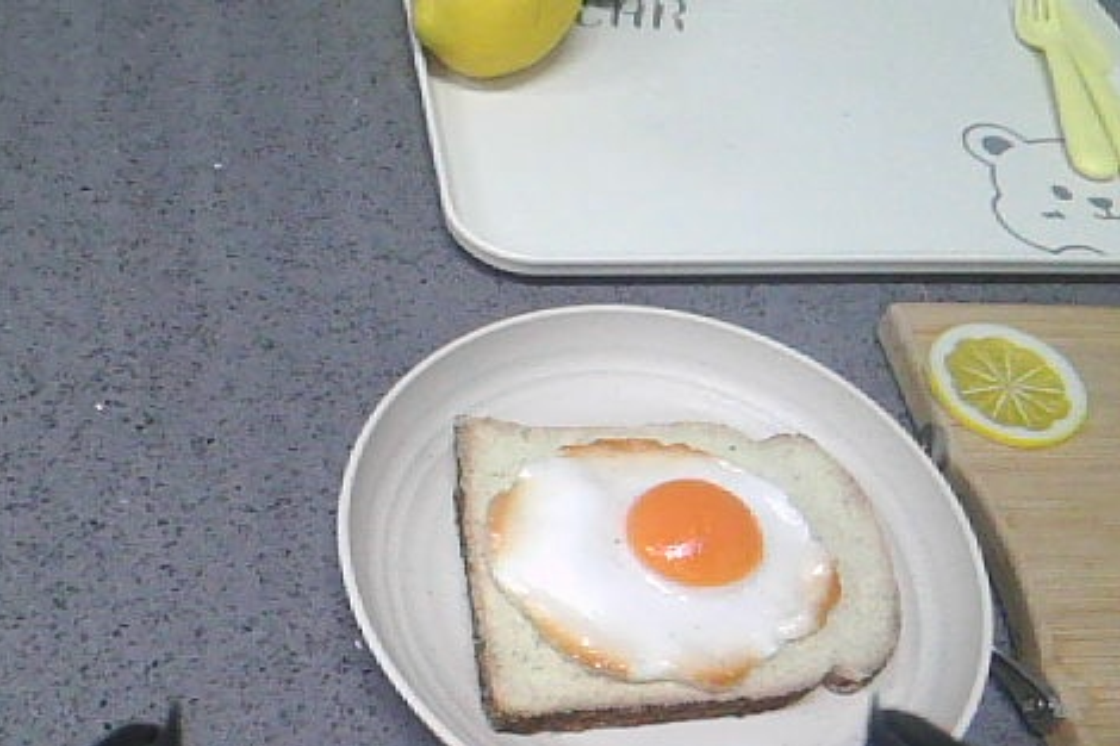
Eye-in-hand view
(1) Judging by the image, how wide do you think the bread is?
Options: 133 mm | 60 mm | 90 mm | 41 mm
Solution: 133 mm
